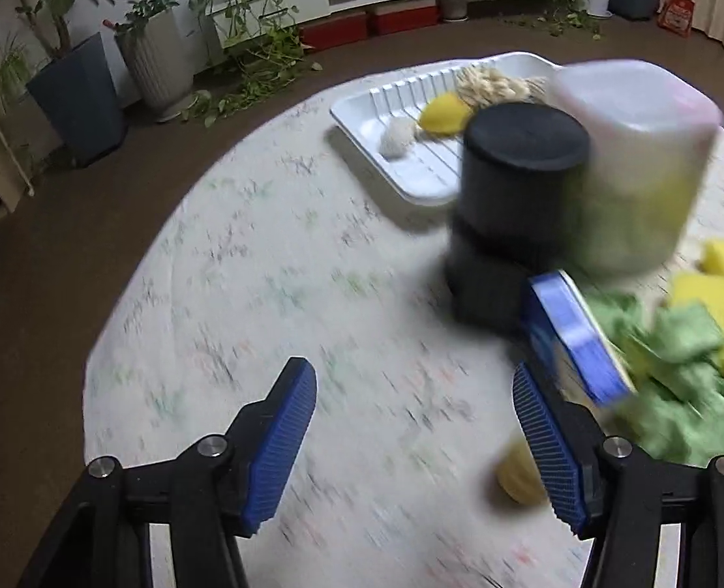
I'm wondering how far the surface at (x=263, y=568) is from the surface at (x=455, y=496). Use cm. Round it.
Roughly 11 cm.
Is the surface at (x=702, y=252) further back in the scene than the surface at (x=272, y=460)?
Yes.
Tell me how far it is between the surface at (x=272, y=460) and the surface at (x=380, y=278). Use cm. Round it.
Roughly 20 cm.
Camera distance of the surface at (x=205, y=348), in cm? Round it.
Roughly 27 cm.
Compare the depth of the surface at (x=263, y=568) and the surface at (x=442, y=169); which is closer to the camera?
The surface at (x=263, y=568).
